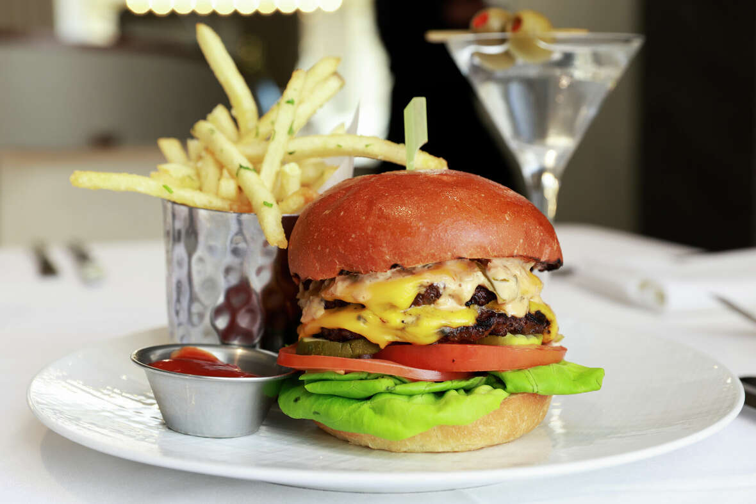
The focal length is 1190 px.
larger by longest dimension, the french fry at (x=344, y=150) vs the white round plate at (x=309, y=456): The white round plate.
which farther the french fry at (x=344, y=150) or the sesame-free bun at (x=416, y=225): The french fry.
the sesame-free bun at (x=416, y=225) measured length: 10.1 cm.
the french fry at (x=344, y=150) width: 0.9 cm.
